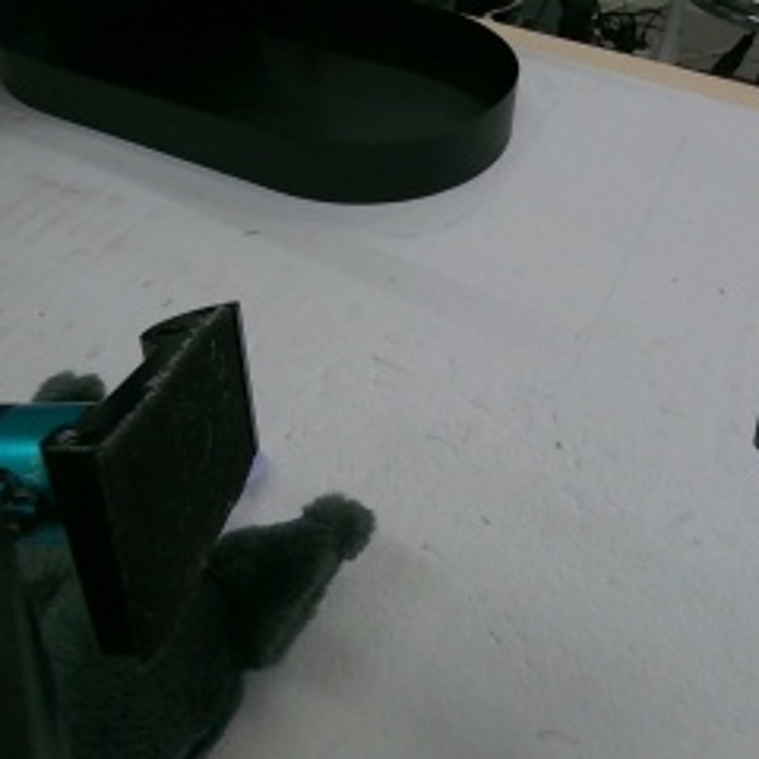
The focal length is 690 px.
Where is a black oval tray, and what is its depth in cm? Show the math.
Position in the image: (336, 102)
Edges: (26, 101), (513, 101)
Apparent size = 513 - 26 = 487 px
Physical size ≈ 24.3 cm
Distance from the camera = focal length · physical size / apparent size = 690 · 24.3 / 487 = 34.4 cm
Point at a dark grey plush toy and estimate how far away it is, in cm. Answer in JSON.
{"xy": [153, 706], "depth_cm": 13.1}
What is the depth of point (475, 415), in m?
0.23
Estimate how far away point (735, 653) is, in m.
0.18
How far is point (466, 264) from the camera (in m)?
0.28
